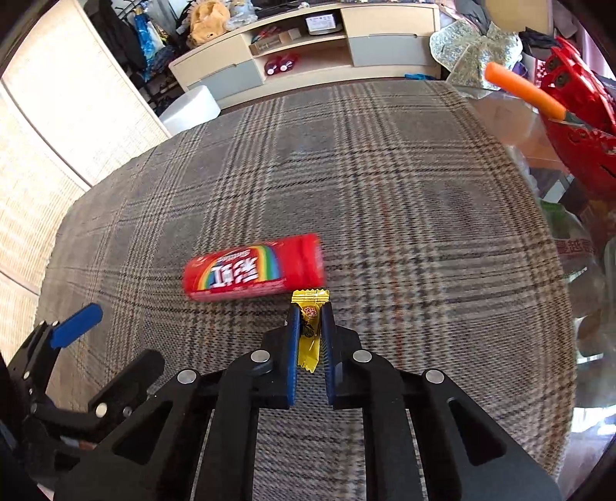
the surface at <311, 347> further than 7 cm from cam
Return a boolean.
true

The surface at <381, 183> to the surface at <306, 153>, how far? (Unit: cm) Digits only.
7.8

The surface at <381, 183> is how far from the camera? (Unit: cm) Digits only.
16.8

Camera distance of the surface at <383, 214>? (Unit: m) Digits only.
0.156

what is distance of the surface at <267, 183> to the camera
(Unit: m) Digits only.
0.199

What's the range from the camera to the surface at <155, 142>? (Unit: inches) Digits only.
33.7

